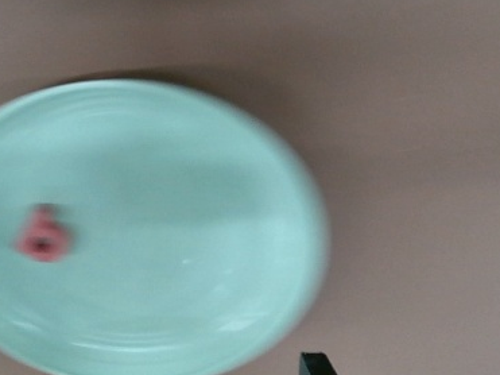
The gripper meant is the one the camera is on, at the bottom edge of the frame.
> What lateral and vertical jog brings the TCP onto the line toward the green plate at (192, 213)?
Right: 1.7 cm / up: 2.8 cm
> For this image, determine the depth of the green plate at (192, 213).
27.4 cm
